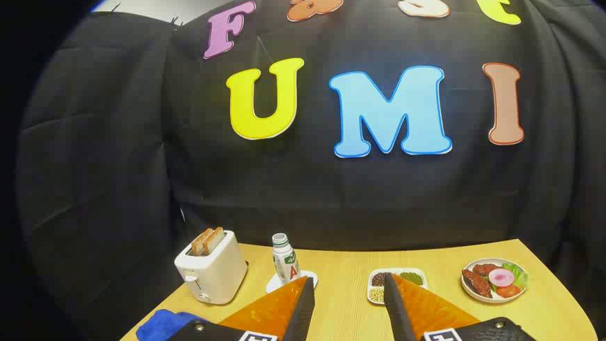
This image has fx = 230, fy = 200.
Note to self: check how much farther the point at (242, 114) is from the camera than the wooden table at (345, 340). [cm] No need to be exact. Use a full sentence.
The depth offset of the point at (242, 114) relative to the wooden table at (345, 340) is 47 centimetres.
Note to self: check how much farther the point at (285, 215) is from the camera than the white toaster at (210, 268). [cm] No need to be exact. Use a full sentence.
The depth offset of the point at (285, 215) relative to the white toaster at (210, 268) is 34 centimetres.
Note to self: check how much farther the point at (182, 204) is from the camera than the small bottle at (284, 258). [cm] No need to be exact. Use a full sentence.
The depth offset of the point at (182, 204) relative to the small bottle at (284, 258) is 46 centimetres.
Note to self: check how much farther the point at (451, 230) is from the camera than the point at (479, 89). [cm] No need to be exact. Use a full sentence.
The depth offset of the point at (451, 230) relative to the point at (479, 89) is 10 centimetres.
I want to know how far the point at (230, 170) is from the camera. [cm] No need to be exact. Use a full sentence.
From the viewpoint of this photo, the point at (230, 170) is 88 centimetres away.
Guess how far the point at (234, 334) is from the lens. [cm] No need to be exact. Use a full sentence.
The photo places the point at (234, 334) at a depth of 6 centimetres.
